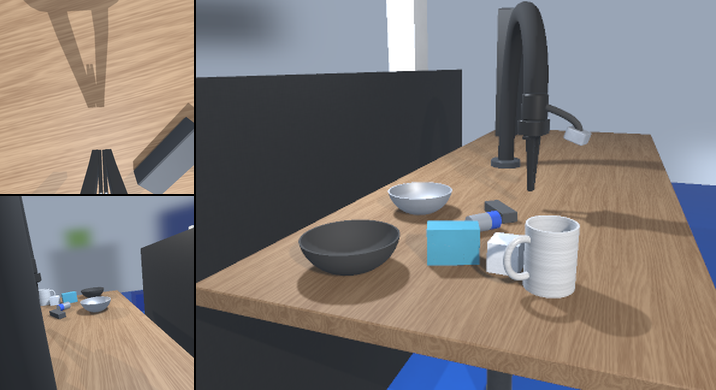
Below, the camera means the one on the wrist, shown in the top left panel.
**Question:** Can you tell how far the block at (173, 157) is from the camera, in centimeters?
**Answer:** Somewhere near 15.5cm.

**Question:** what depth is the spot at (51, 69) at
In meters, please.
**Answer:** The camera is 0.149m from the spot at (51, 69).

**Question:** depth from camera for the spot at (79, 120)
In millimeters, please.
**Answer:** It's 166mm away.

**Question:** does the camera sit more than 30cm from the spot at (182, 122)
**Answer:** no

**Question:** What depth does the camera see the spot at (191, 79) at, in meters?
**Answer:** Roughly 0.153m.

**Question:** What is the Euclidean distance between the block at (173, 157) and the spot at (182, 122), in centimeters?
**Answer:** 3.7cm or so.

